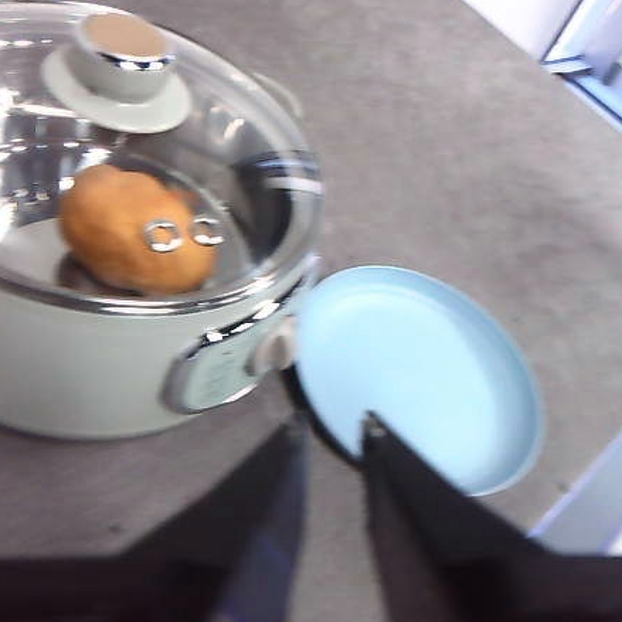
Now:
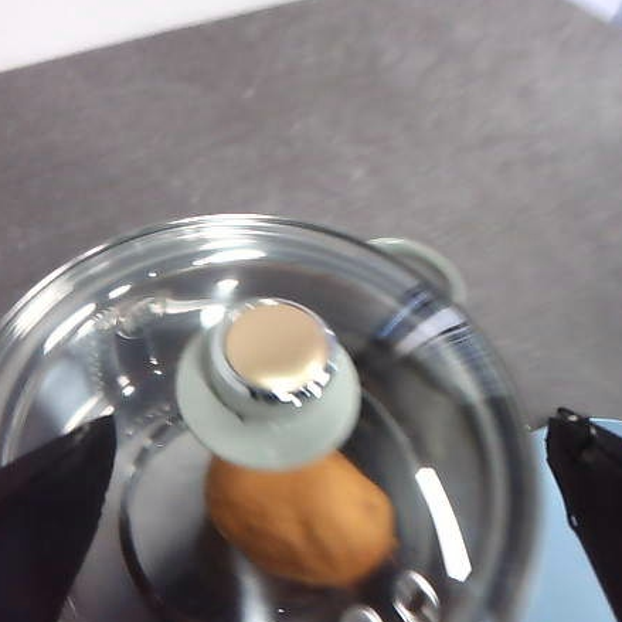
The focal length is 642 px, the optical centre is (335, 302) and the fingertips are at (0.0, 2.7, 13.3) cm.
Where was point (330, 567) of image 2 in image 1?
[153, 264]
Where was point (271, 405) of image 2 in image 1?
[116, 69]
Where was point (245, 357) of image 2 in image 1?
[103, 41]
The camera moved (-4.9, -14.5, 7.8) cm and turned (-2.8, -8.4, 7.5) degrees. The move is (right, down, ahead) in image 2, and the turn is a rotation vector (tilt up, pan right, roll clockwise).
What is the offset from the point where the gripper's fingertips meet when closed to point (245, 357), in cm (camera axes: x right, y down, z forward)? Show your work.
In image 1: (103, 41)
Lens distortion: small
Corrected for the turn = (103, 41) rotated by (2.8, 8.4, -7.5) degrees = (168, 42)
Parallax in y = 42 − 357 = -315 px
Pixels from centre = 42 − 302 = -260 px
Depth = (focal length × move down − pixels from centre × move ahead) ÷ parallax = (642 × (-14.5) − (-260) × 7.8) ÷ (-315) = (-9309 − (-2028)) ÷ (-315) = -7281 ÷ (-315) = 23.1 cm
Right of the camera = (x − centre x) × depth ÷ focal length = (245 − 335) × 23.1 ÷ 642 = -3.2 cm
Down from the camera = (y − centre y) × depth ÷ focal length = (357 − 302) × 23.1 ÷ 642 = 2.0 cm
Offset = (right, down, depth) − fingertips = (-3.2, 2.0, 23.1) − (0.0, 2.7, 13.3) = (-3.2, -0.7, 9.8) cm
Is that point where the fingertips would close? no
